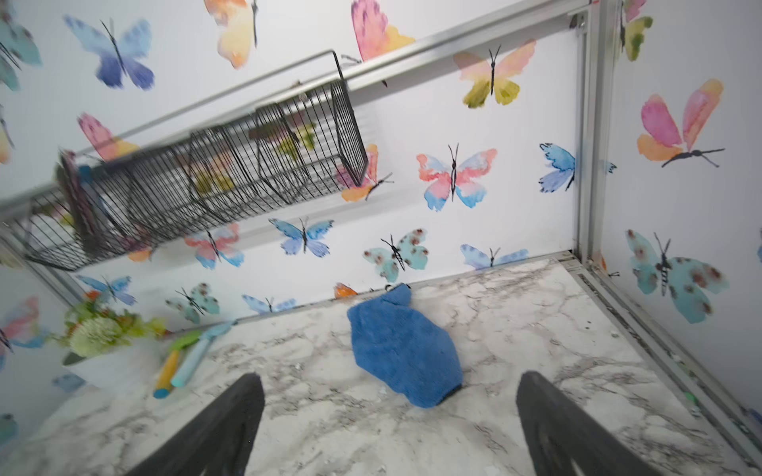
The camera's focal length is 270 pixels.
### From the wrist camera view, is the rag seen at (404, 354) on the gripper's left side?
no

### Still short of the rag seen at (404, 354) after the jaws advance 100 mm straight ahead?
yes

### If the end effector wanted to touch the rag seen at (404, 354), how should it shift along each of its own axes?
31 mm right, then 248 mm down, then 231 mm forward

